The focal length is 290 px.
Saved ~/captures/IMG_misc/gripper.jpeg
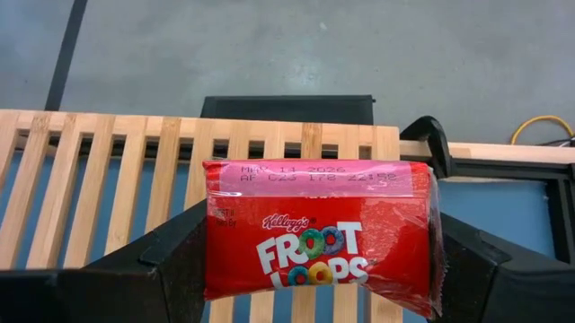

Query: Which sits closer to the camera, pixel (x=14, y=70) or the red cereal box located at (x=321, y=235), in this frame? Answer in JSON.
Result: {"answer": "red cereal box located at (x=321, y=235)"}
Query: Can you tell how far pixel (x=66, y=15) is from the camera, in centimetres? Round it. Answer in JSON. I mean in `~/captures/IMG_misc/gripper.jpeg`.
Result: {"answer_cm": 151}
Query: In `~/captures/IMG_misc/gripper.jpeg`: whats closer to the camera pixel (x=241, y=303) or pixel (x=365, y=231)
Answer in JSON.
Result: {"answer": "pixel (x=365, y=231)"}
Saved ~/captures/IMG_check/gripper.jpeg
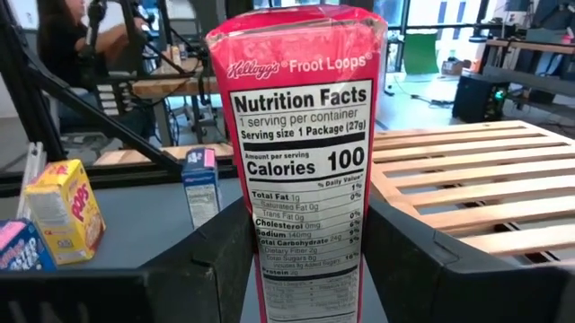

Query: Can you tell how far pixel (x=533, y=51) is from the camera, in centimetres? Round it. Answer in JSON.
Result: {"answer_cm": 286}
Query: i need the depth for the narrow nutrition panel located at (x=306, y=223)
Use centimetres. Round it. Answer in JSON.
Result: {"answer_cm": 9}
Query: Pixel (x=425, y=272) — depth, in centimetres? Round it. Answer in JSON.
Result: {"answer_cm": 6}
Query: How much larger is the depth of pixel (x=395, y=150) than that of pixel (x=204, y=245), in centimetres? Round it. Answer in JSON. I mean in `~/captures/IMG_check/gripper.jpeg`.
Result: {"answer_cm": 24}
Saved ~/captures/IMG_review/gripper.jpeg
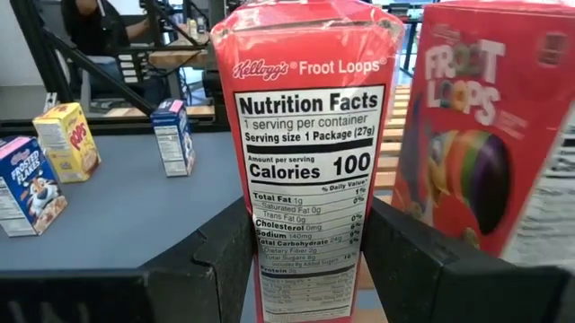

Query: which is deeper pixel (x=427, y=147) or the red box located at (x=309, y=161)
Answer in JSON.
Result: {"answer": "pixel (x=427, y=147)"}
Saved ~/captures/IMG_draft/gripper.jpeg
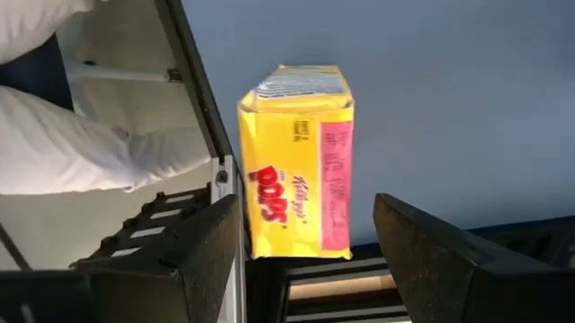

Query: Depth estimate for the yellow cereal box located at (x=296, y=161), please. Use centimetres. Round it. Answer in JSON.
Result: {"answer_cm": 11}
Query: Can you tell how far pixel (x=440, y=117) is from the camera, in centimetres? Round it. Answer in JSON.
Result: {"answer_cm": 21}
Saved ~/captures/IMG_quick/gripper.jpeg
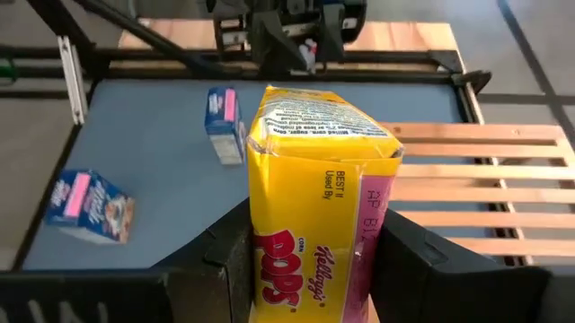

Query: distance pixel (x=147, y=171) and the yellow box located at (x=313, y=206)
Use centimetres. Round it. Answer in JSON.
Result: {"answer_cm": 50}
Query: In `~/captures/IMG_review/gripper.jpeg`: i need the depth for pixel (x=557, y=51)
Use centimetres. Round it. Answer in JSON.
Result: {"answer_cm": 7}
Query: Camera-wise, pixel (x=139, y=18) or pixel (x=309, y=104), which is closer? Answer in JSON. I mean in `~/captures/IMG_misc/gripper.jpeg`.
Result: {"answer": "pixel (x=309, y=104)"}
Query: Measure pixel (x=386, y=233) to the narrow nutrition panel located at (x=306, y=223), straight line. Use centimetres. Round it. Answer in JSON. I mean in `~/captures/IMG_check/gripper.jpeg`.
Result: {"answer_cm": 2}
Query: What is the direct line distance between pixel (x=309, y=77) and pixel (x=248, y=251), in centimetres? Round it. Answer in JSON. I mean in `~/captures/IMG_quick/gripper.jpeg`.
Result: {"answer_cm": 55}
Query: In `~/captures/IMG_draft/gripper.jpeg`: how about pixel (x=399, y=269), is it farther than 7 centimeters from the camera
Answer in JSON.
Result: {"answer": true}
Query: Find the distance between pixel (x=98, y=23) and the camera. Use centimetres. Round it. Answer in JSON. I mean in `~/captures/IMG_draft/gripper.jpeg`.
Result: {"answer_cm": 101}
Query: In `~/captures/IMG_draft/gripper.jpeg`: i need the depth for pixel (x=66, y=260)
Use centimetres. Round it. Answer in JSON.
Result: {"answer_cm": 142}
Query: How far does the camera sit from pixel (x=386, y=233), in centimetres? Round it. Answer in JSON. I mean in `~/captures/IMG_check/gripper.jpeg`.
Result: {"answer_cm": 8}
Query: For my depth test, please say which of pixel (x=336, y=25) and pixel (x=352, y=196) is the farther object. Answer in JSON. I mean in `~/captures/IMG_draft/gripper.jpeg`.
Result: {"answer": "pixel (x=352, y=196)"}
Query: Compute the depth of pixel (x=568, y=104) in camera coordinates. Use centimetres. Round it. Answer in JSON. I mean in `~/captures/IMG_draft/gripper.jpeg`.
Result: {"answer_cm": 20}
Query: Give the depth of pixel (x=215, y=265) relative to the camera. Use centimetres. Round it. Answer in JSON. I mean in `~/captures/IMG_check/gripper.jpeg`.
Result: {"answer_cm": 6}
